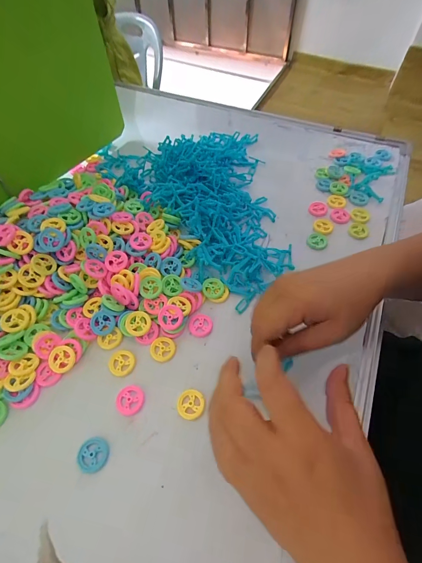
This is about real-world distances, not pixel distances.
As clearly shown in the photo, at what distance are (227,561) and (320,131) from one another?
0.71 m

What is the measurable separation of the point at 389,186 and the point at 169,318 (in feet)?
1.49

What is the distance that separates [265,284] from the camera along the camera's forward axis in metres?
0.39

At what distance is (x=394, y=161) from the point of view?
55.2 centimetres

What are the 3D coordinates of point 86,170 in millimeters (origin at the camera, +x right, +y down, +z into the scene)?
(-236, -210, 548)

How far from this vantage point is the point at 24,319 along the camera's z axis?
353 mm

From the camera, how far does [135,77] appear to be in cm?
92.2

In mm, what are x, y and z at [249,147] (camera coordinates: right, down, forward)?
(78, -271, 583)

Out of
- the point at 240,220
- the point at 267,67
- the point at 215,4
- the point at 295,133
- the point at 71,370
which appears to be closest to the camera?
the point at 71,370

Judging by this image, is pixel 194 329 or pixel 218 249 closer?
pixel 194 329

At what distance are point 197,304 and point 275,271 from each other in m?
0.12

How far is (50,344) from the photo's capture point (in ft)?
1.12

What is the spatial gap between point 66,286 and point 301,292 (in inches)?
11.87

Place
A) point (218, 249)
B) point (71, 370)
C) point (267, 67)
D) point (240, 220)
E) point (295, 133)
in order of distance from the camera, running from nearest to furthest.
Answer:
point (71, 370)
point (218, 249)
point (240, 220)
point (295, 133)
point (267, 67)

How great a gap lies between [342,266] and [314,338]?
0.07m

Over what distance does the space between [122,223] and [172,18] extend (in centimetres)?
245.1

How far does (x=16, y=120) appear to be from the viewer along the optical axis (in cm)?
58.6

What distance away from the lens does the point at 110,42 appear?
835 millimetres

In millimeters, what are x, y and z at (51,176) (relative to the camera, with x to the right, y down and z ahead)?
(-386, -253, 696)

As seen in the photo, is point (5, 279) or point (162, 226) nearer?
point (5, 279)

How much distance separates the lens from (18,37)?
45.3 centimetres

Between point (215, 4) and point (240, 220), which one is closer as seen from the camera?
point (240, 220)

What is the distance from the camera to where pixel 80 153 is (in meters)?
0.64
